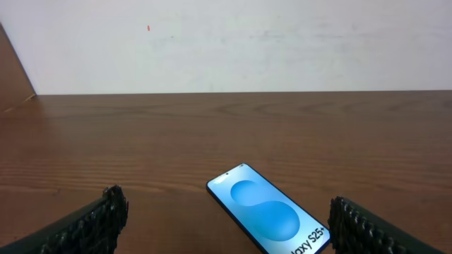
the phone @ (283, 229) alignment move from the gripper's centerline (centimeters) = 6.3 to the right, then 14.6 down
